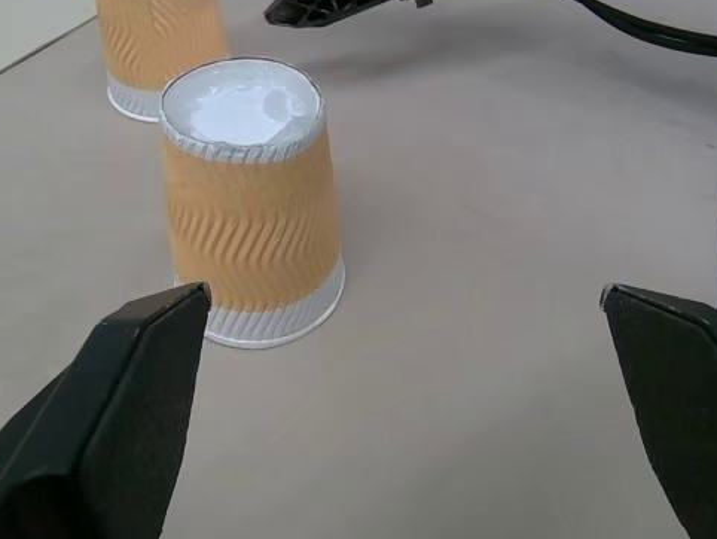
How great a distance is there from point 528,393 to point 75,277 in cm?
18.9

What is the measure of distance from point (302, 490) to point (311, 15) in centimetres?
24.6

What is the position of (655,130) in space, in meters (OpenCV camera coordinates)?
(0.173, -0.081, 0.338)

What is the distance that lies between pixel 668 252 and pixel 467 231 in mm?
95

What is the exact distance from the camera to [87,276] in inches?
9.68

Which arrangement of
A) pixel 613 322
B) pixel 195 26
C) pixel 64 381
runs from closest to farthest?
pixel 64 381
pixel 613 322
pixel 195 26

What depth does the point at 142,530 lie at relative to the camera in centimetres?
7.2

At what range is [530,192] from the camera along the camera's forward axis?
0.296 metres

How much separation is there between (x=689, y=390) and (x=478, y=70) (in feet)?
1.052

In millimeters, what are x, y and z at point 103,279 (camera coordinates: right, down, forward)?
(-107, 4, 245)

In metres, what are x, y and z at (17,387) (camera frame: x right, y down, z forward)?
(-0.124, 0.043, 0.212)

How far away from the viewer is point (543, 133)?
12.97 inches

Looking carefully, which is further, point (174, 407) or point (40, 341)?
point (40, 341)

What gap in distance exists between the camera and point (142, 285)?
24.4 cm

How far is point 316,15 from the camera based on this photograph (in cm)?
31.9

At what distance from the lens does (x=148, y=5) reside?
28.2 cm

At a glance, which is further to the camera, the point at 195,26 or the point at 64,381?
the point at 195,26

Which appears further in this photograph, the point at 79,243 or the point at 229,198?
the point at 79,243

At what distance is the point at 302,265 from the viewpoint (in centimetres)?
21.4

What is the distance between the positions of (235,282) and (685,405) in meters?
0.154

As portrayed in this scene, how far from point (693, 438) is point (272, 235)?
141 millimetres

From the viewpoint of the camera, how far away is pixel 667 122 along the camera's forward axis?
0.343 m

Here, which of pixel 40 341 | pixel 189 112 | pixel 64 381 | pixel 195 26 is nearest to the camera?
pixel 64 381
